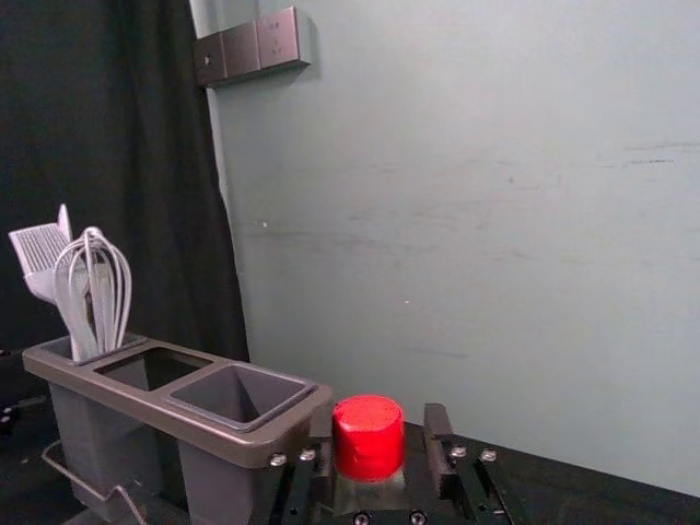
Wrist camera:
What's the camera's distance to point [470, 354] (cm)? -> 73.9
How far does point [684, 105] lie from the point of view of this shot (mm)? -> 528
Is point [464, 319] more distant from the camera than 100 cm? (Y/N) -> N.
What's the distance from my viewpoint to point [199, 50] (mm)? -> 847
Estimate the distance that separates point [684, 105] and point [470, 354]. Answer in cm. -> 46.0
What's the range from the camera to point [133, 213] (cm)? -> 85.4
